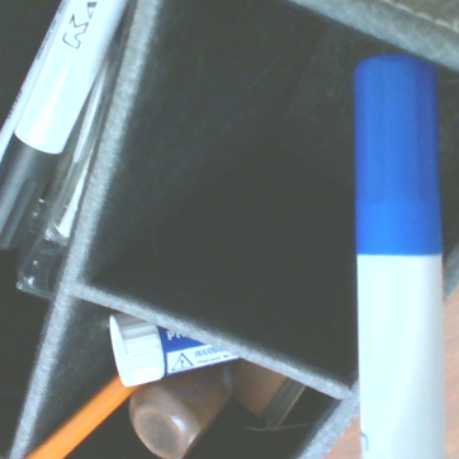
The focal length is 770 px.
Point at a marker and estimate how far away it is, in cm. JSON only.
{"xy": [36, 129], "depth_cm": 21.4}
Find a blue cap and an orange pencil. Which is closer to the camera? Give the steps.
Blue cap: at (394, 85), depth ≈ 13.0 cm
Orange pencil: at (61, 443), depth ≈ 21.2 cm
Comparison: 13.0 < 21.2
Closer to the camera: blue cap
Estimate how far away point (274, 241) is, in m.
0.204
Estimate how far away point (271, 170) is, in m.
0.226
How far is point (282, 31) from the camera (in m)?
0.190
